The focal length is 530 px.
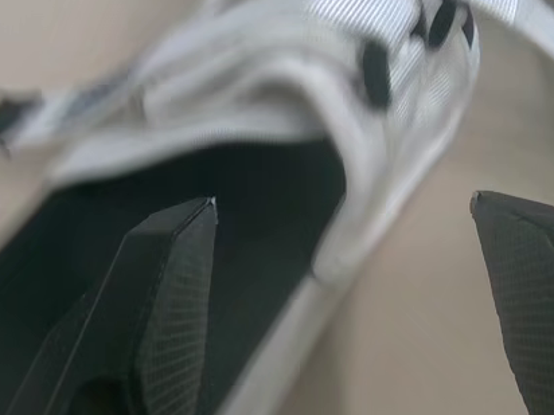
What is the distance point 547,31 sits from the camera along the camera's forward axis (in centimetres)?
14.4

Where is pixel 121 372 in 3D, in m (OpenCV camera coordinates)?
(-0.017, 0.018, 0.060)

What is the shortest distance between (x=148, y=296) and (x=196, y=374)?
2.2cm

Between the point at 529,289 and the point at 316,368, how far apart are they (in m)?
0.08

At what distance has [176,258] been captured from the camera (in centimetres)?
7.7

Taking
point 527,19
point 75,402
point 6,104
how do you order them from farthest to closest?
point 6,104, point 527,19, point 75,402

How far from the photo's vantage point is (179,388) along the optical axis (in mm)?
74

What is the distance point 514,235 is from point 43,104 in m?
0.17

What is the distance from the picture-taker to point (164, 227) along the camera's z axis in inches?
3.21

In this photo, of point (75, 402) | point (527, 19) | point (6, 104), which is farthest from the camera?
point (6, 104)

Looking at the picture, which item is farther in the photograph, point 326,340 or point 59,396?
point 326,340

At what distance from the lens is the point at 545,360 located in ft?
0.24

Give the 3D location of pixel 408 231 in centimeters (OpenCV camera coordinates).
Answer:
(4.2, 0.7, 16.6)

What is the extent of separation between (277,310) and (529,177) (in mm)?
97

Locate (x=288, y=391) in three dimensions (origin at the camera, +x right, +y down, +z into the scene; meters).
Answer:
(0.003, 0.048, 0.141)

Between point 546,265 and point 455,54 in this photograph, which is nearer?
point 546,265

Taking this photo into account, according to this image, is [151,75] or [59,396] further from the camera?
[151,75]

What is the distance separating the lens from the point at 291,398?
14.0cm

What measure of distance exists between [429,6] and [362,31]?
0.099 feet

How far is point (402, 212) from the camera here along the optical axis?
171 mm

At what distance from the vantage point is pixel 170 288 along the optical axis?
0.07 meters

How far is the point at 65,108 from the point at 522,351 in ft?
0.52

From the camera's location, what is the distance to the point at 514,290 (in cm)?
8.3
